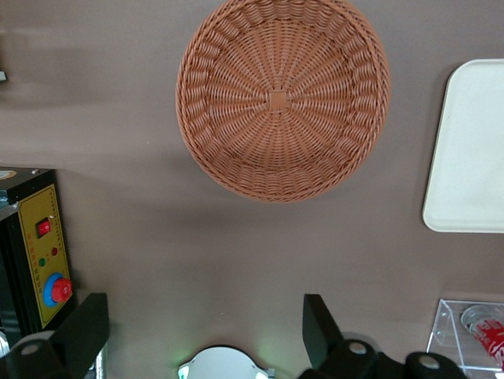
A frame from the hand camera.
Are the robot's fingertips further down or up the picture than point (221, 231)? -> down
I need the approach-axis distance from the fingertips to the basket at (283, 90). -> around 35.7 cm
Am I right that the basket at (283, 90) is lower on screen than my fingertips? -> no
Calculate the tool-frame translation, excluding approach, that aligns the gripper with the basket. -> 8.9 cm to the right and 14.7 cm up
